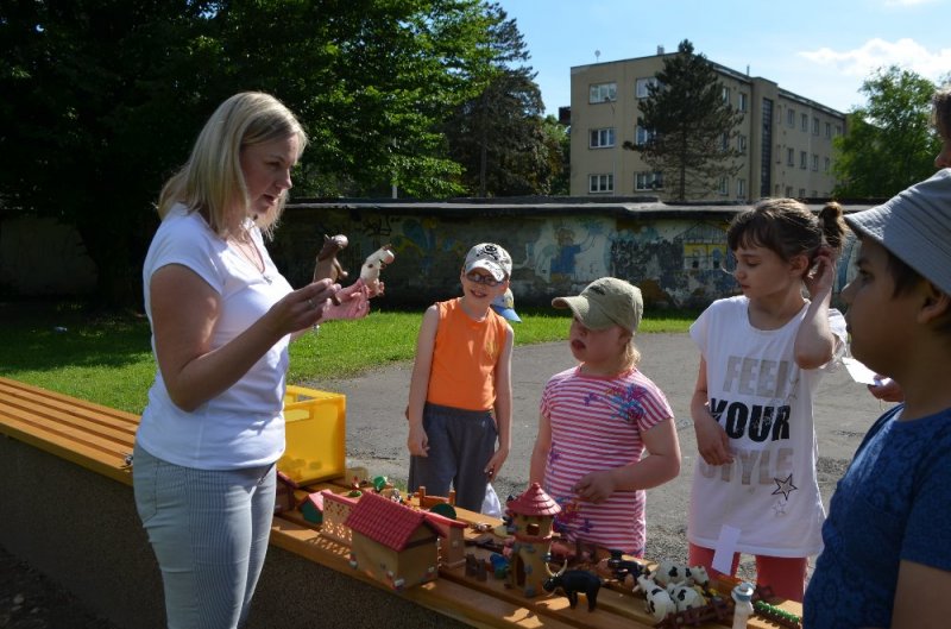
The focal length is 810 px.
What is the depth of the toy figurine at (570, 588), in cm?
208.6
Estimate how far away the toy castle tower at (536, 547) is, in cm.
220.7
